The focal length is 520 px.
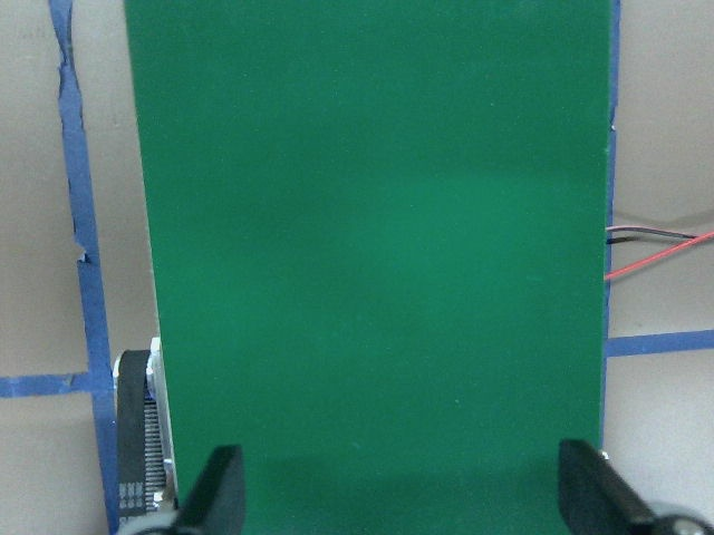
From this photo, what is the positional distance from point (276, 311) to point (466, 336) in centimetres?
6.3

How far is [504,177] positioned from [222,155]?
0.089 metres

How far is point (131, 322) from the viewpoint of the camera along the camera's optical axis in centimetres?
23.7

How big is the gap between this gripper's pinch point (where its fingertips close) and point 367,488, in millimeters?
28

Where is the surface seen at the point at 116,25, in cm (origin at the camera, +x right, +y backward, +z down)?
(-10.3, -21.9, -10.3)

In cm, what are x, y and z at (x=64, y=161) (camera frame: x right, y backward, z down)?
(-12.8, -22.4, -4.6)

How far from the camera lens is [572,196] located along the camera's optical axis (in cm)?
16.8

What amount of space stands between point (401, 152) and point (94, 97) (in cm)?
14.5

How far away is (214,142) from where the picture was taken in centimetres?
15.8

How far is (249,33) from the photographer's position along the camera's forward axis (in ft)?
0.507

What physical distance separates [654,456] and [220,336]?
0.235m

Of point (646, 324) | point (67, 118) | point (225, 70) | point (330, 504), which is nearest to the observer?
point (225, 70)

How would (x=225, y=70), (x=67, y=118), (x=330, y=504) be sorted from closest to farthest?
(x=225, y=70)
(x=330, y=504)
(x=67, y=118)

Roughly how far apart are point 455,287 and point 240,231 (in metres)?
0.071

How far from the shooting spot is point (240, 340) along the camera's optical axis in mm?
168

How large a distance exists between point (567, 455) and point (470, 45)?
0.401 ft

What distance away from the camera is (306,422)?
17.4 cm

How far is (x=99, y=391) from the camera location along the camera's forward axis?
24.0cm

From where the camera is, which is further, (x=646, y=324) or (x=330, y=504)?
(x=646, y=324)

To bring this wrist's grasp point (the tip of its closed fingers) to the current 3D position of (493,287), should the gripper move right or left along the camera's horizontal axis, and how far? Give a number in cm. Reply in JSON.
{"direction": "right", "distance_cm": 3.2}

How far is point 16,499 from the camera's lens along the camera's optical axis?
0.804ft

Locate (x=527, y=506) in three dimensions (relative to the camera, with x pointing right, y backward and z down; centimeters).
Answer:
(6.0, -18.6, 8.6)

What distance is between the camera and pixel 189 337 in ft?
0.545

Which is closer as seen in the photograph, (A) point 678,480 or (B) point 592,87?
(B) point 592,87

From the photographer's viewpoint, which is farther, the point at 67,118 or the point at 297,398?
the point at 67,118

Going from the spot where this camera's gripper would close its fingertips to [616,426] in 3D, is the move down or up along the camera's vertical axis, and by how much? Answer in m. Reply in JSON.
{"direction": "down", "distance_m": 0.023}

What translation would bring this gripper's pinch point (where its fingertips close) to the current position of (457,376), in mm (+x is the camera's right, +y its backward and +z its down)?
(21, -15, -21)
